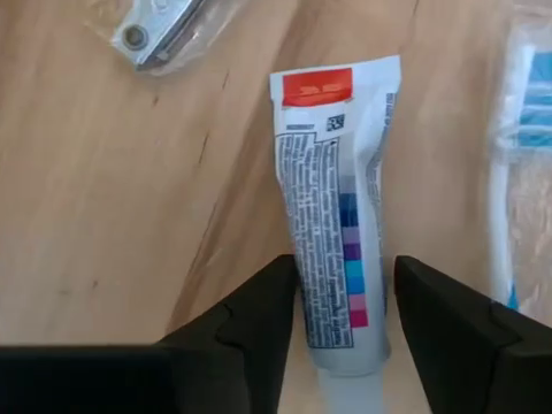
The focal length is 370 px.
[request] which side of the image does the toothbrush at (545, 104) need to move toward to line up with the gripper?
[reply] Left.
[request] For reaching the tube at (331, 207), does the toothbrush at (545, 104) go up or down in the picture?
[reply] Down.
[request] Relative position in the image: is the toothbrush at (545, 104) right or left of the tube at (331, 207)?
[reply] Right.
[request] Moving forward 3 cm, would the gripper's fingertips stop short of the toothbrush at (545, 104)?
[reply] No.
